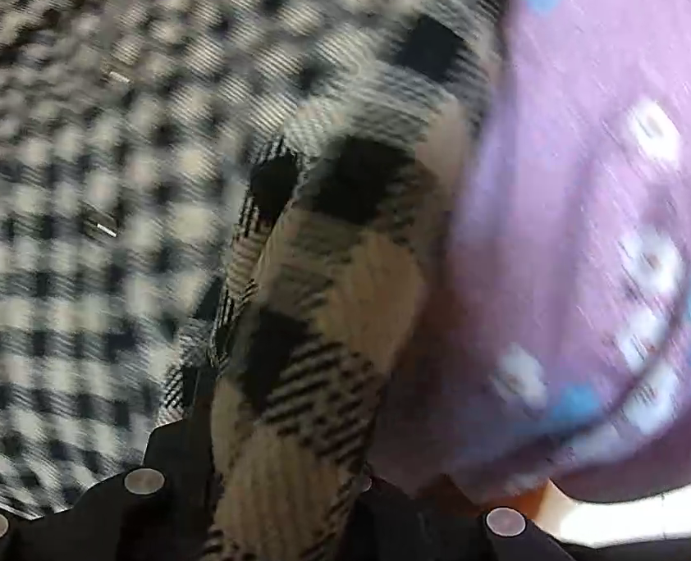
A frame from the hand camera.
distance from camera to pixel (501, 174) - 143mm
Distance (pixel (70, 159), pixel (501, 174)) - 187mm
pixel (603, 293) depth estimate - 125mm
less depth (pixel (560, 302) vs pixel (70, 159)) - pixel (560, 302)
